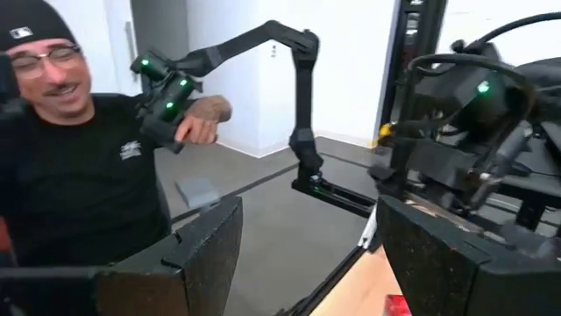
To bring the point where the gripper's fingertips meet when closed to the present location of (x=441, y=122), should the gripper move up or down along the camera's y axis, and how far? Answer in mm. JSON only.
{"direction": "up", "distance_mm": 57}

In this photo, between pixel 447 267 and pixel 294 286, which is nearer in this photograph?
pixel 447 267

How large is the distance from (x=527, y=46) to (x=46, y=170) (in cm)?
296.3

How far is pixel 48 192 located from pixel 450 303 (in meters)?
0.798

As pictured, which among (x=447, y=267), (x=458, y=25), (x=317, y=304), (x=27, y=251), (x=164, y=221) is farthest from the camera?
(x=458, y=25)

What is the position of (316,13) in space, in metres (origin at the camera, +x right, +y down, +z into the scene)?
(0.376, -1.684, 3.291)

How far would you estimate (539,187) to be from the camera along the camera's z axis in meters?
0.749

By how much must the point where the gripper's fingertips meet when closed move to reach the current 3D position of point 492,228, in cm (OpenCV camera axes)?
(18.6, 4.8, 15.7)

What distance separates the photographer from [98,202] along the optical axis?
698 mm

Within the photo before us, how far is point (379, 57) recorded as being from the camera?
3.312m

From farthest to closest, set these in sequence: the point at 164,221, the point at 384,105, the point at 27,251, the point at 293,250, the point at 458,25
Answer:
the point at 384,105 → the point at 458,25 → the point at 293,250 → the point at 164,221 → the point at 27,251

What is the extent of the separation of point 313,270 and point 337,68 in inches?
100.55

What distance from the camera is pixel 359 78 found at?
346.1 cm

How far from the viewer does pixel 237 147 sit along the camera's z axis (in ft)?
11.982

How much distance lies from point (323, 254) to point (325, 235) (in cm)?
21.7

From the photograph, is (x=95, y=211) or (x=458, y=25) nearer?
(x=95, y=211)

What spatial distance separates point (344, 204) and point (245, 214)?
1.665 meters

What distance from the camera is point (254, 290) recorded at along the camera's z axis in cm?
157.6

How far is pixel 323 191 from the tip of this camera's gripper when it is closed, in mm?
695

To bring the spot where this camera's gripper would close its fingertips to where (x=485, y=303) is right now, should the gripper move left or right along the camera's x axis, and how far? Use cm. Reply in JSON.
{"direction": "right", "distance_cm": 2.9}

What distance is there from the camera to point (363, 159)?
343.9 cm

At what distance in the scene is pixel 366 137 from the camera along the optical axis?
368.6 cm

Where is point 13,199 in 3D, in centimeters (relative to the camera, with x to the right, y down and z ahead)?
(-57.6, 8.8, 59.8)

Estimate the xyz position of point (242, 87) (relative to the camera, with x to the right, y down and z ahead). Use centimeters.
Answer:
(-48.7, -82.2, 328.8)

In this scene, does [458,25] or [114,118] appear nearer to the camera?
[114,118]

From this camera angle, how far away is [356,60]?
3395 millimetres

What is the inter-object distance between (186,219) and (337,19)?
2.711 m
